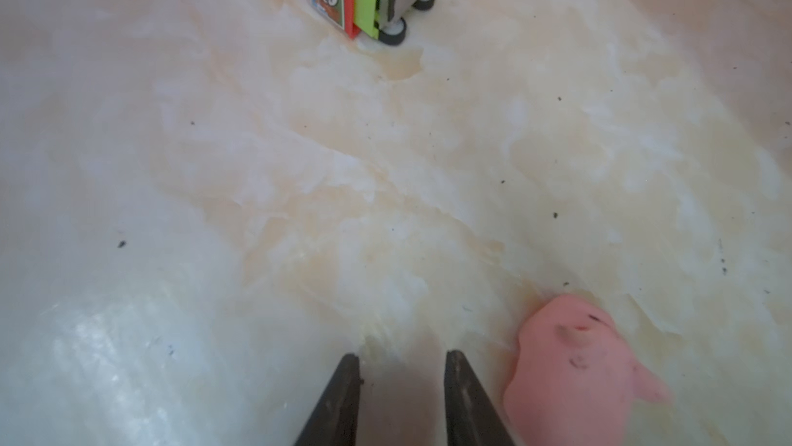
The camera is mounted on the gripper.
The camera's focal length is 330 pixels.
Q: How far does the pink pig at (582, 384) lie from the point of view of this shot in centimeters?
A: 9.1 cm
Q: How should I move, left or right, to get my gripper in line with the pink pig at (582, 384)?
A: Right
